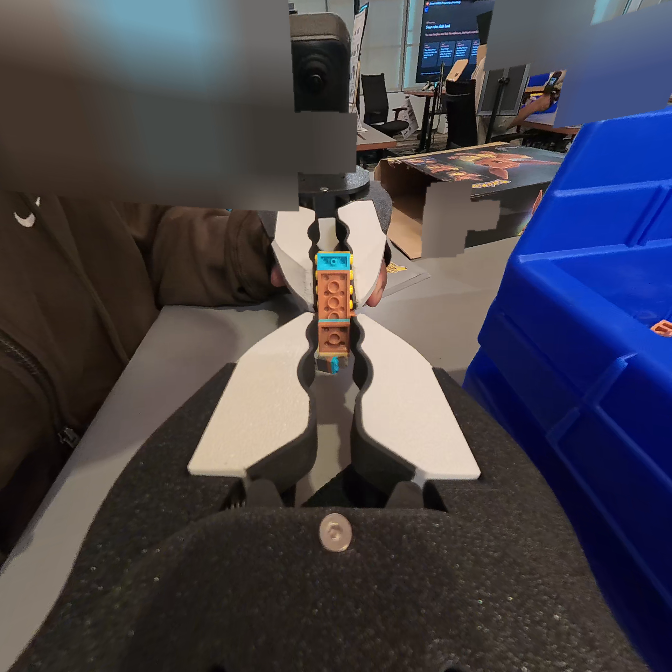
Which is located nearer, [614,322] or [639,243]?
[614,322]

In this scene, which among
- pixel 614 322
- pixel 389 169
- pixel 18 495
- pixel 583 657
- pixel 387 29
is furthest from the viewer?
pixel 387 29

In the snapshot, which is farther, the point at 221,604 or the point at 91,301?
the point at 91,301

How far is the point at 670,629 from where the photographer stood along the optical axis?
0.09 metres

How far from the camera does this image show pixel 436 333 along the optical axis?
0.28m

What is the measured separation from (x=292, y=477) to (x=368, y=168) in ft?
7.05

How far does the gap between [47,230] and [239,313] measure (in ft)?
0.54

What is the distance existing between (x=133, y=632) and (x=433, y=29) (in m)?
6.70

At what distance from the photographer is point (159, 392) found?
24.9 centimetres

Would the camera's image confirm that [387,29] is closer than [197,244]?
No

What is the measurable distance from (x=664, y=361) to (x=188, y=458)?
0.13 meters

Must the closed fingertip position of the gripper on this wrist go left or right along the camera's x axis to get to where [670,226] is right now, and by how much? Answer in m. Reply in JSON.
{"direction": "right", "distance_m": 0.150}

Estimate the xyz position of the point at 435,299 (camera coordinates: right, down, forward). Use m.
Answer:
(0.115, -0.043, 0.327)

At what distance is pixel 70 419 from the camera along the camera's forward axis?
213 mm

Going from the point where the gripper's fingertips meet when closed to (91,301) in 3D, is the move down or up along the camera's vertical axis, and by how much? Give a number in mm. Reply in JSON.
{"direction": "up", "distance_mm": 21}

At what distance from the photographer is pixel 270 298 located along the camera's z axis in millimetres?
349

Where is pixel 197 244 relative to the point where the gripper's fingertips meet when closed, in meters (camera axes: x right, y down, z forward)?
(-0.152, -0.092, 0.165)

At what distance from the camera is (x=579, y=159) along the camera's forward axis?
107mm

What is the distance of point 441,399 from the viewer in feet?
0.27

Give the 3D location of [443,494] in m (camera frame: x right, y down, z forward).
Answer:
(0.023, 0.034, 0.060)

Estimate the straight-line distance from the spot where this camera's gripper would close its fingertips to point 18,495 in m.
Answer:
0.23

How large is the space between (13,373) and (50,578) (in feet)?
0.38

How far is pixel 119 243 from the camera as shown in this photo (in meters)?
0.28

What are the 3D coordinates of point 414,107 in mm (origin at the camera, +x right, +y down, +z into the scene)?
(1211, -3508, 4325)

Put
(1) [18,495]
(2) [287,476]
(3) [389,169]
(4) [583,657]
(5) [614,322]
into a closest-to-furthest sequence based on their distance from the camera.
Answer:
(4) [583,657] < (2) [287,476] < (5) [614,322] < (1) [18,495] < (3) [389,169]

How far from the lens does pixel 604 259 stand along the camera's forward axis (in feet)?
0.43

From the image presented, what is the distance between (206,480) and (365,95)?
4.98 m
